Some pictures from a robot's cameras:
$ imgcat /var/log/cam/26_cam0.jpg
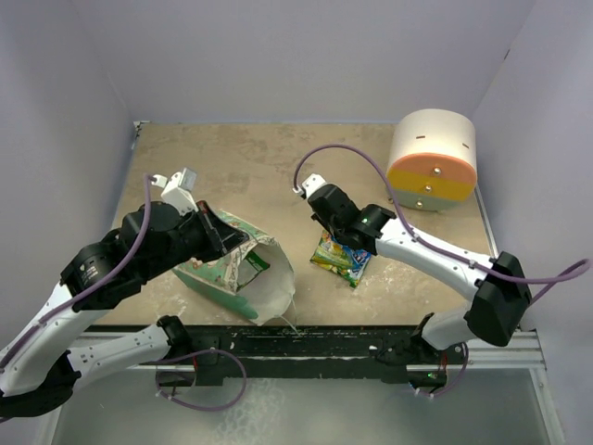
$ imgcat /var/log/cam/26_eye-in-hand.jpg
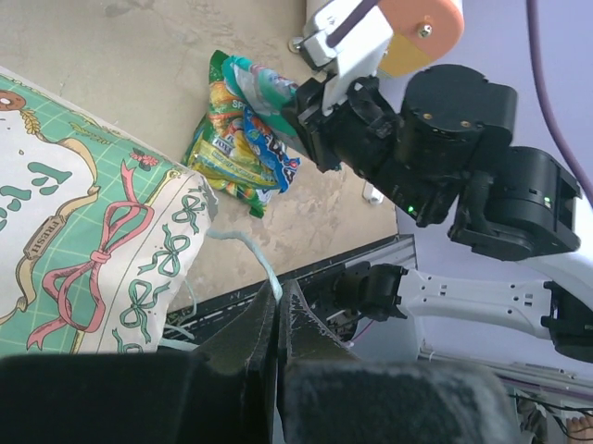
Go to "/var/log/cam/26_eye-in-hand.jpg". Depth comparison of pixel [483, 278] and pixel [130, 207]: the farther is pixel [483, 278].
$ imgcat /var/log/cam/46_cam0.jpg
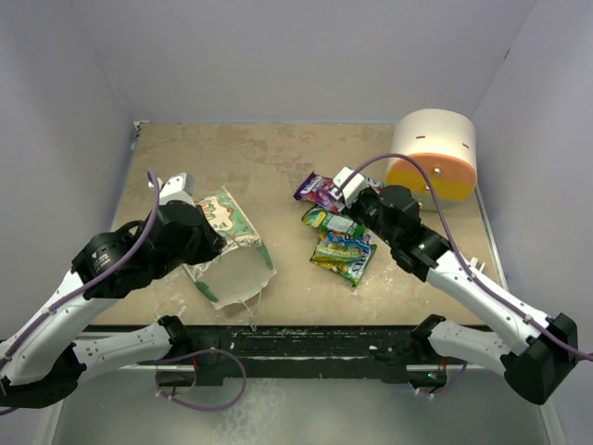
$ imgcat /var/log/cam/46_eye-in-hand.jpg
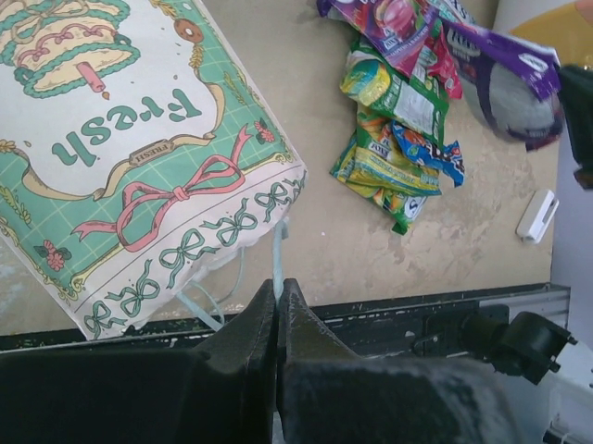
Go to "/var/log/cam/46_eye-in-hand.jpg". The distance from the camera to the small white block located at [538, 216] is 64 cm.
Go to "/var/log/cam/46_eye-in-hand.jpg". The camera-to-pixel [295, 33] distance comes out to 45 cm.
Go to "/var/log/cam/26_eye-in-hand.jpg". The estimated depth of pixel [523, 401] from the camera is 75 cm.
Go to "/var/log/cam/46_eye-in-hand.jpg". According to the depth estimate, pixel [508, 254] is 65 cm from the camera.
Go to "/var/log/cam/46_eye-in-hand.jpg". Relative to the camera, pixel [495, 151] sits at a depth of 62 cm.
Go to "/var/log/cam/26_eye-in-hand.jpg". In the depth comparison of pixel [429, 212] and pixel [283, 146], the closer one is pixel [429, 212].
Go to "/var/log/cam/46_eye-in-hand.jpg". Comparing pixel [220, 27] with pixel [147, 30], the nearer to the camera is pixel [147, 30].
